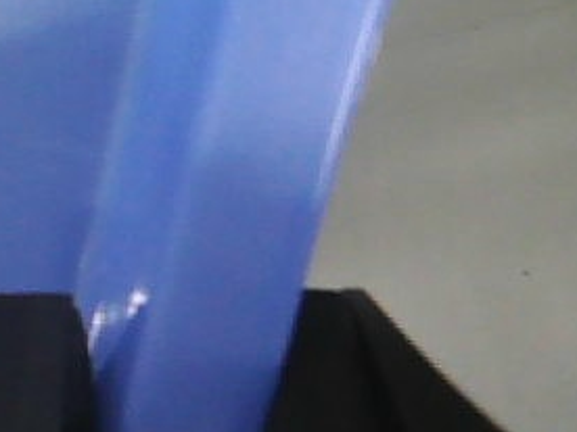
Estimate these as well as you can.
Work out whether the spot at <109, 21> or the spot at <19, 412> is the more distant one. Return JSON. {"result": "spot at <109, 21>"}
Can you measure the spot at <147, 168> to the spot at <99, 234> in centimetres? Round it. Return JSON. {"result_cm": 3}
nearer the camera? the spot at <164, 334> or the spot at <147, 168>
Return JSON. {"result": "spot at <164, 334>"}
